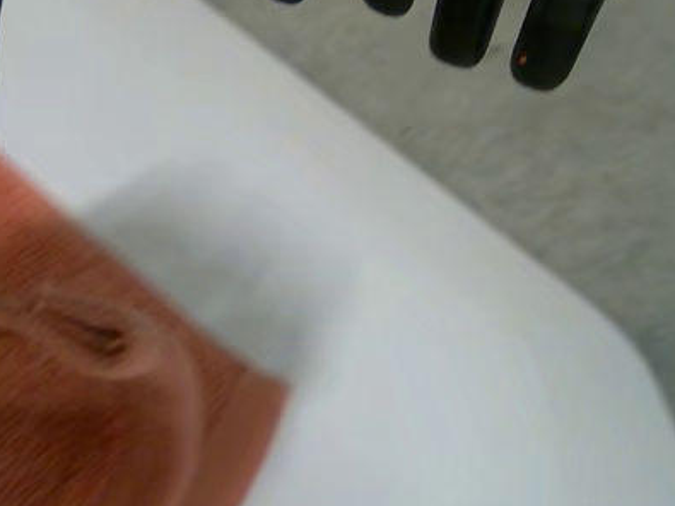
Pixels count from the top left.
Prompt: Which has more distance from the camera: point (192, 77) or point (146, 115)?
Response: point (192, 77)

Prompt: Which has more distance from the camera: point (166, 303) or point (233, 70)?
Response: point (233, 70)

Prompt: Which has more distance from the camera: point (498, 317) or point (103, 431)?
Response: point (498, 317)

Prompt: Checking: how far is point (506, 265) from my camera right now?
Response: about 499 mm

